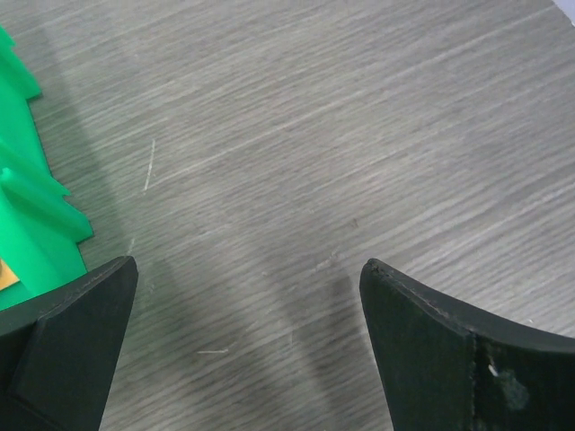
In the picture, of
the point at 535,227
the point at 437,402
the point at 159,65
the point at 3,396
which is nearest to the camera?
the point at 3,396

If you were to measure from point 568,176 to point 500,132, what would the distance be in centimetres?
3.6

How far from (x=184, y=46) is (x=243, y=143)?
0.072 m

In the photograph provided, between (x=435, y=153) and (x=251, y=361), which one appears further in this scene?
(x=435, y=153)

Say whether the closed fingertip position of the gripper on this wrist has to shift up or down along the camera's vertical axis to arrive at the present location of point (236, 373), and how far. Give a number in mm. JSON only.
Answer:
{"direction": "down", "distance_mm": 47}

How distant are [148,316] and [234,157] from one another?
0.086m

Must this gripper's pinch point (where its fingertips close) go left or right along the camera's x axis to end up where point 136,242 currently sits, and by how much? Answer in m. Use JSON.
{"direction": "left", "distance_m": 0.055}

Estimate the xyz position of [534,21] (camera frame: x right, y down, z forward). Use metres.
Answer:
(0.136, -0.108, 0.228)

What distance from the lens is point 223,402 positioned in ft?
0.514

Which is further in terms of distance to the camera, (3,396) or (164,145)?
(164,145)

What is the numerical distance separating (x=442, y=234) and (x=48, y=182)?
173 mm

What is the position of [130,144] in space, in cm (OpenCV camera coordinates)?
(-8.1, -3.7, 19.5)

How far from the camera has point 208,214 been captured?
183 millimetres

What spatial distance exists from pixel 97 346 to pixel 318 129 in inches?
5.59

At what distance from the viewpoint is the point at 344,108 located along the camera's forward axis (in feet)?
0.674

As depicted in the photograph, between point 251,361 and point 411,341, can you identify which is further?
point 251,361

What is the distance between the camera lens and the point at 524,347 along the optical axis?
0.067m

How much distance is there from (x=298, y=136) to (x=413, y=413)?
0.443 ft

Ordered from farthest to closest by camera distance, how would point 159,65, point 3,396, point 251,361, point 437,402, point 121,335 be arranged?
point 159,65
point 251,361
point 121,335
point 437,402
point 3,396

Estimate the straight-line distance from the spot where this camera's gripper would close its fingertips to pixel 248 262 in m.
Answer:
0.028

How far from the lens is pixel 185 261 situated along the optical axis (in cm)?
17.6

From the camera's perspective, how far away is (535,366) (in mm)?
62

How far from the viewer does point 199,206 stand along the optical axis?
184mm

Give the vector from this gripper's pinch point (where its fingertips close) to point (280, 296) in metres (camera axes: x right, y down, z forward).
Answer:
(0.013, 0.016, 0.024)

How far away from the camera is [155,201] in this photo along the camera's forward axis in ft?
0.606

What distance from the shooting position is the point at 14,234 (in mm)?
107

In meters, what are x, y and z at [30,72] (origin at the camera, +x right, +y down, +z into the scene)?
(-0.146, -0.082, 0.207)
